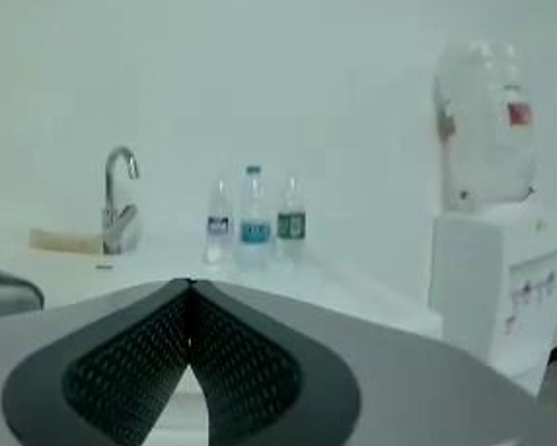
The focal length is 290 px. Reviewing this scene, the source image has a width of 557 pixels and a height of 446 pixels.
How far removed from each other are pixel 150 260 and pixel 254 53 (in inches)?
24.52

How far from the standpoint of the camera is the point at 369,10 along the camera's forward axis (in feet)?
2.639

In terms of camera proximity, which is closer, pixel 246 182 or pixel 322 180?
pixel 246 182

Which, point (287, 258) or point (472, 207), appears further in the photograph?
point (472, 207)

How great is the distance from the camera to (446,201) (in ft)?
3.031

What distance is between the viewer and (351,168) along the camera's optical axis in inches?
33.38

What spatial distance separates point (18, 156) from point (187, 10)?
0.667 meters

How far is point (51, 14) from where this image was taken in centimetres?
55.8

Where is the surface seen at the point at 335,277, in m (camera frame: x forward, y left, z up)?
(0.589, -0.109, -0.104)

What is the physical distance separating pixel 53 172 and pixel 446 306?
1.194 metres

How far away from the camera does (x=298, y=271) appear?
641 millimetres

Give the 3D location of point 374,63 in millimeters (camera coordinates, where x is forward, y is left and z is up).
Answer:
(828, -319, 467)

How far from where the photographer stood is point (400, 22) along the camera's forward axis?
836 millimetres

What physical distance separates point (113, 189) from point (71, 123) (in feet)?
0.751

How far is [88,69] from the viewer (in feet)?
2.043

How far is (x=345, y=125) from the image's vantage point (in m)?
0.828

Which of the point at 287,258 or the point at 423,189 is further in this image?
the point at 423,189

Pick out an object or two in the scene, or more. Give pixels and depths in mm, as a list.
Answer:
- faucet [113,230]: 618 mm
